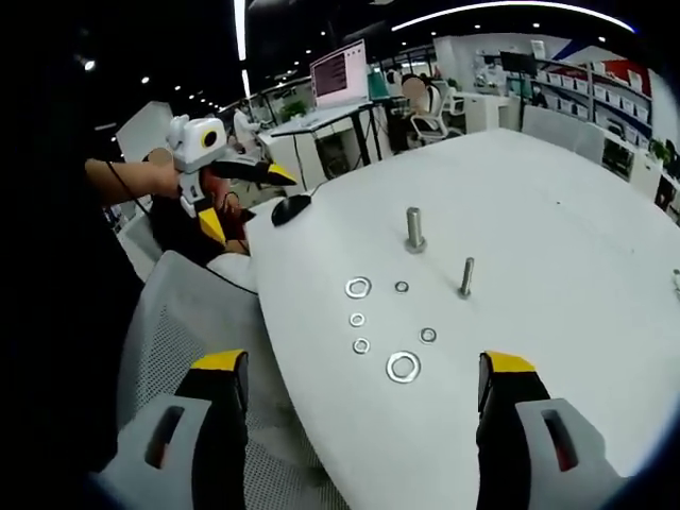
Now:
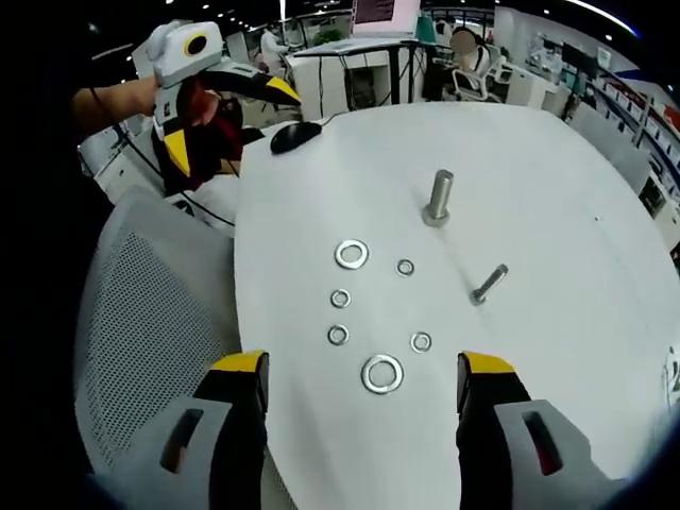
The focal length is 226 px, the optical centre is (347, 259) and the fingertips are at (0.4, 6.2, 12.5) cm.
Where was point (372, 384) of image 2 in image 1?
[397, 376]
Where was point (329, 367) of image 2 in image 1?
[359, 371]
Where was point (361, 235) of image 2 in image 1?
[361, 272]
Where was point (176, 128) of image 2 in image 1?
[206, 206]
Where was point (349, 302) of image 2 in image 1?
[363, 321]
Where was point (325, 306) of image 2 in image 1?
[346, 328]
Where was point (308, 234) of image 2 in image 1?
[320, 281]
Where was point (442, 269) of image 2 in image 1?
[431, 281]
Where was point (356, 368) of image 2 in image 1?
[381, 367]
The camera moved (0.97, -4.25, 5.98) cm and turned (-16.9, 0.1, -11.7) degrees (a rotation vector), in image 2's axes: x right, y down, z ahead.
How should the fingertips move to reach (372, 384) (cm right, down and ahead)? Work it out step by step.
Same point in image 1: (397, 376)
Lens distortion: large, but it has little effect on this depth
Corrected for the turn = (397, 376) rotated by (16.9, -0.1, 11.7) degrees = (376, 308)
Parallax in y = 308 - 384 = -76 px
Pixels from centre = 308 - 259 = 49 px
Depth = (focal length * move down - pixels from centre * move ahead) / parallax = (226 * (-4.25) - 49 * 5.98) / (-76) = (-960.5 - 293.02) / (-76) = -1253.52 / (-76) = 16.5 cm
Right of the camera ≈ 2.1 cm
Down from the camera ≈ 10.4 cm
From the fingertips = (right, down, depth) - fingertips = (2.1, 10.4, 16.5) - (0.4, 6.2, 12.5) = (1.7, 4.2, 4.0) cm
Is that point where the fingertips would close? no
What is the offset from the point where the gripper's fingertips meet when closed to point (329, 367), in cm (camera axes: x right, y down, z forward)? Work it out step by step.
Same point in image 1: (359, 371)
Lens distortion: small
Corrected for the turn = (359, 371) rotated by (16.9, -0.1, 11.7) degrees = (343, 297)
Parallax in y = 297 - 367 = -70 px
Pixels from centre = 297 - 259 = 38 px
Depth = (focal length * move down - pixels from centre * move ahead) / parallax = (226 * (-4.25) - 38 * 5.98) / (-70) = (-960.5 - 227.24) / (-70) = -1187.74 / (-70) = 17.0 cm
Right of the camera ≈ -1.4 cm
Down from the camera ≈ 8.8 cm
From the fingertips = (right, down, depth) - fingertips = (-1.4, 8.8, 17.0) - (0.4, 6.2, 12.5) = (-1.8, 2.6, 4.5) cm
Is that point where the fingertips would close? no
